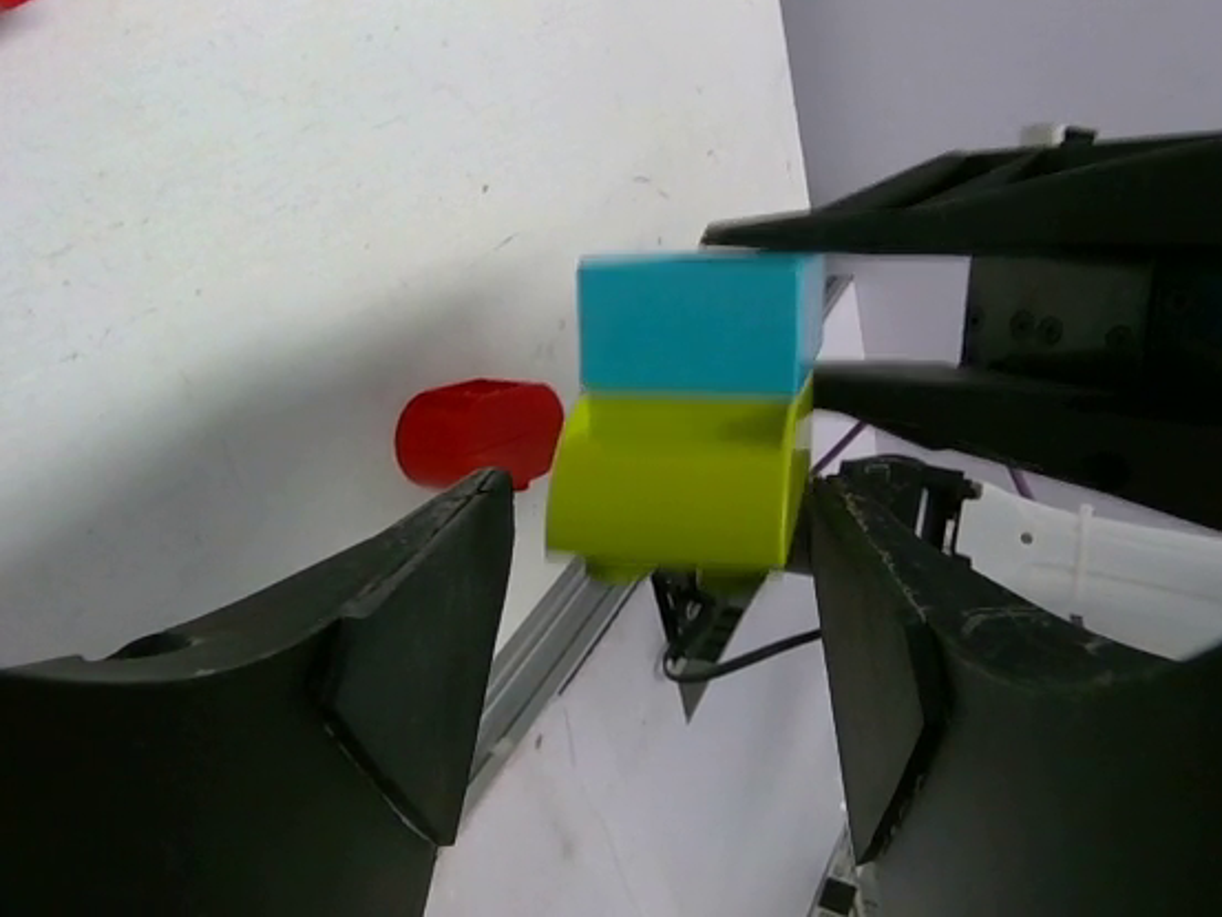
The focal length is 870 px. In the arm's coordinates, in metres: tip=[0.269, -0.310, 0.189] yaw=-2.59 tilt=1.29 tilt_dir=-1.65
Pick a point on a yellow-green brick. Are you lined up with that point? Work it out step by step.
Yellow-green brick: at (672, 482)
Going straight down, the gripper lands at: (85, 458)
Gap right in the picture ≈ -0.029 m (measured in the arm's xy plane; from this camera angle, the point appears right of the landing spot)
Gap up in the picture ≈ 0.005 m (measured in the arm's xy plane; from this camera angle, the point appears below the landing spot)
Picture right, in the arm's axes = (cos(yaw), sin(yaw)) = (cos(-2.59), sin(-2.59)) = (-0.852, -0.524)
Picture up, in the arm's axes = (-sin(yaw), cos(yaw)) = (0.524, -0.852)
Move = gap right × picture right + gap up × picture up = -0.029 × (-0.852, -0.524) + 0.005 × (0.524, -0.852) = (0.027, 0.011) m
New position = tip + move = (0.269, -0.310) + (0.027, 0.011) = (0.296, -0.299) m
Length of the move = √(0.027² + 0.011²) = 0.029 m
Lined up (within 0.02 m)? 0.029 ≥ 0.02, so no
